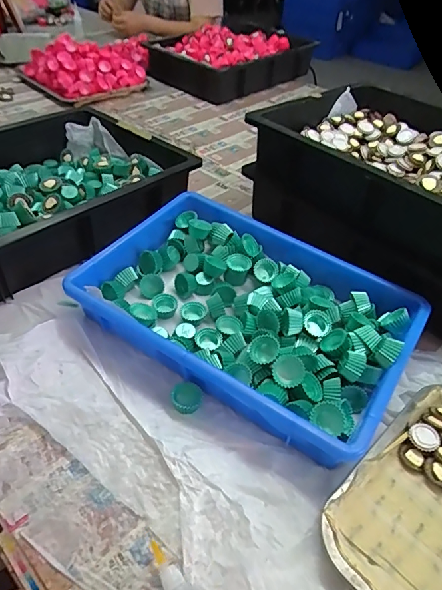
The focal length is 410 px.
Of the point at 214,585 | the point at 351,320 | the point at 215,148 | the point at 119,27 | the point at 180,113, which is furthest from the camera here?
the point at 119,27

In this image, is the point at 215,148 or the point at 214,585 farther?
the point at 215,148

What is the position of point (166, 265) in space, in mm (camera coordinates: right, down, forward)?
(-75, -41, 573)

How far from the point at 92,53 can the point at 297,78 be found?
1.932 ft

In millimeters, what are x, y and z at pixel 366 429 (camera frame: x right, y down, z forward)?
(129, 119, 368)

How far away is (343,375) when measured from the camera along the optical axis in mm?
430

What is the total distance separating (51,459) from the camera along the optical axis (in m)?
0.39

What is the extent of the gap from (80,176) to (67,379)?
40.9cm

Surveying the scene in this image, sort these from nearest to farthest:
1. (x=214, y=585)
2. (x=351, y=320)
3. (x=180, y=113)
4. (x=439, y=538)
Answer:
(x=214, y=585) → (x=439, y=538) → (x=351, y=320) → (x=180, y=113)

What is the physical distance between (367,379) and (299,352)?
0.245 ft

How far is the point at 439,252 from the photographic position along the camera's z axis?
1.533 ft

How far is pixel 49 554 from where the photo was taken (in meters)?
0.33

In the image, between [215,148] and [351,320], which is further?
[215,148]

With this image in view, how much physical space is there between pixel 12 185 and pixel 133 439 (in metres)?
0.44

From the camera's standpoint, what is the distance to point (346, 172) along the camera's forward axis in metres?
0.51

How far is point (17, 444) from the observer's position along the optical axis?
396mm

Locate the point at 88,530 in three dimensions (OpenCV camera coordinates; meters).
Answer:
(-0.111, 0.197, 0.346)

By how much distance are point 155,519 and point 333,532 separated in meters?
0.15

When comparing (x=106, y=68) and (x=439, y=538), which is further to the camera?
(x=106, y=68)

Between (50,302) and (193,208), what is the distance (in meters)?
0.23

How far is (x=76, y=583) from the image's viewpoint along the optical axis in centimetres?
32.0

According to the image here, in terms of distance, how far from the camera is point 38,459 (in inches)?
15.29

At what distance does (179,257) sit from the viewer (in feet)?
1.91
